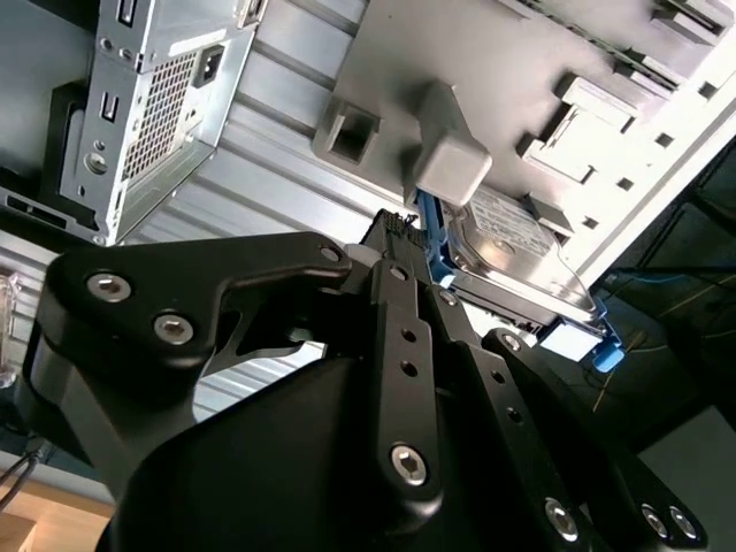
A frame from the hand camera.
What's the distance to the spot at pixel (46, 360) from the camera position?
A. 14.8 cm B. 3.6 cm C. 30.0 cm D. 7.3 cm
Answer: D. 7.3 cm
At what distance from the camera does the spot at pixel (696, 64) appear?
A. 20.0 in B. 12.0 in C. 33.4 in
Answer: B. 12.0 in
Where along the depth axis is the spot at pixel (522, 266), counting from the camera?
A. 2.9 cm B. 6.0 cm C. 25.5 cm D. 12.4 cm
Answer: C. 25.5 cm
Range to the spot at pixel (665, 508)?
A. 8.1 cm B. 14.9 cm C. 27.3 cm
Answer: A. 8.1 cm
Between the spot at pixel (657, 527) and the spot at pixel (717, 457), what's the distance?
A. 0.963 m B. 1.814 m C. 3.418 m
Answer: B. 1.814 m
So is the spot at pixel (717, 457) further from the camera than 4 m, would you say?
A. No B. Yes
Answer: A. No
